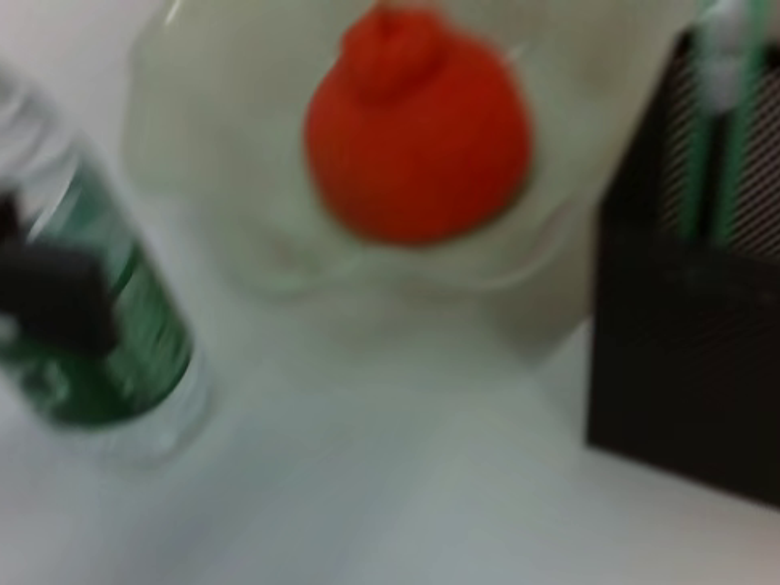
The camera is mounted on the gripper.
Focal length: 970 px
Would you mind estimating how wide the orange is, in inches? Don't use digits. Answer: Three inches
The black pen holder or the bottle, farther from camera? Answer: The bottle
